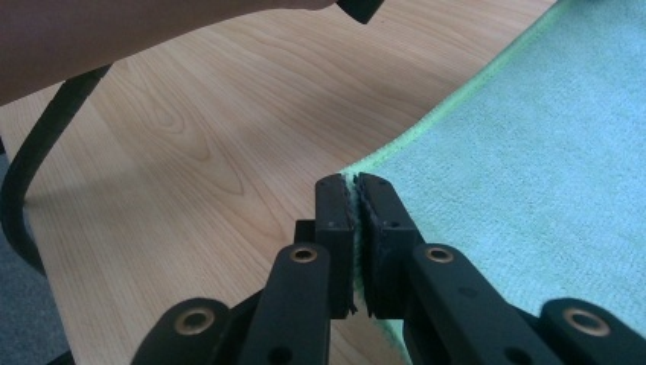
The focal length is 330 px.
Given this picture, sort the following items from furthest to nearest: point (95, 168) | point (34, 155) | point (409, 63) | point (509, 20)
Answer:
1. point (509, 20)
2. point (409, 63)
3. point (95, 168)
4. point (34, 155)

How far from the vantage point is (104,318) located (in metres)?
0.149

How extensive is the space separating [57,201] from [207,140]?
95 millimetres

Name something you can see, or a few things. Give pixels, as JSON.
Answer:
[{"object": "forearm", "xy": [137, 29]}]

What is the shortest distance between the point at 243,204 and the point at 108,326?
8.2 centimetres

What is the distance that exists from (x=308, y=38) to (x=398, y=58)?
8.7cm

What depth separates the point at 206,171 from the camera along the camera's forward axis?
0.203 m

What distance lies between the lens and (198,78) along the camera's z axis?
27.3 cm

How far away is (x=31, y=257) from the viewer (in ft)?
0.597

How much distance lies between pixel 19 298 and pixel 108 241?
106.4cm

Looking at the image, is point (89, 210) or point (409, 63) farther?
point (409, 63)

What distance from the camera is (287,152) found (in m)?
0.208

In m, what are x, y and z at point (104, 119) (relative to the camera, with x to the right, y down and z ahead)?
(-0.163, -0.047, 0.246)

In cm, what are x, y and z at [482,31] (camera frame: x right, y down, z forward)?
(13.8, -13.1, 28.5)

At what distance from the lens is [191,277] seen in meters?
0.159

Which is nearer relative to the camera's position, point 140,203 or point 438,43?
point 140,203

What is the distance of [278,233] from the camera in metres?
0.171

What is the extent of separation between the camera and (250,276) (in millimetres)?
157
